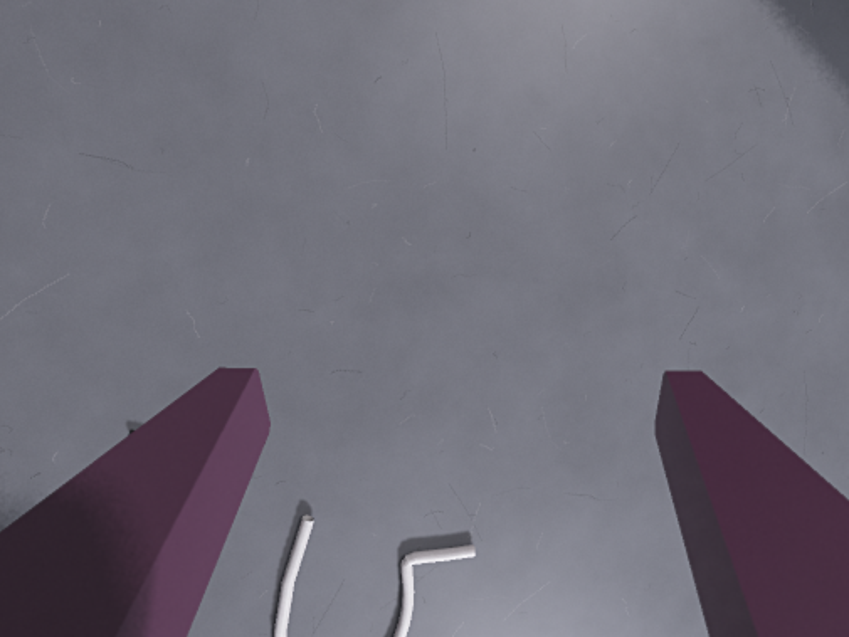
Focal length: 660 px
Which direction along each gripper axis, and how far, to get the fingertips on the spot at pixel (678, 570) in m? Reply in plain English.
=> 0.117 metres right, 0.299 metres down and 0.175 metres forward to reach the spot at pixel (678, 570).
How much do the fingers need to go left or right to get in line with the spot at pixel (261, 300) in m? Answer in a sentence.
=> It comes to 0.111 metres left.
What's the remaining forward stroke to the spot at pixel (552, 209) in m? Tell me briefly.
=> About 0.242 metres, forward only.
Is the spot at pixel (552, 209) sitting left or right of the fingertips? Tell me briefly.
=> Going by the photo, right.
How much approach distance remains between the fingertips and the spot at pixel (261, 300) in m? Tell me briefly.
=> About 0.187 metres.
